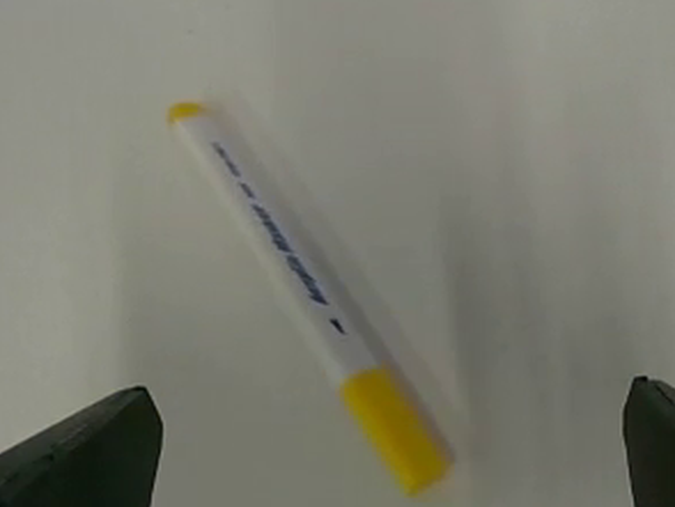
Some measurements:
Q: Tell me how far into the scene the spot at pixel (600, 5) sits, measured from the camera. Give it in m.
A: 0.219 metres
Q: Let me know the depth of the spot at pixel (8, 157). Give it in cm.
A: 28.2 centimetres
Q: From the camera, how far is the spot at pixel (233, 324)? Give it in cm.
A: 24.0 centimetres
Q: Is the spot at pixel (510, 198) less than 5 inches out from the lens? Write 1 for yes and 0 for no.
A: 0
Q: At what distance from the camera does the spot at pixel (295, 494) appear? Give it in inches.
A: 8.8 inches
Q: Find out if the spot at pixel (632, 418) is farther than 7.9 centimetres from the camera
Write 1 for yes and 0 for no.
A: 1
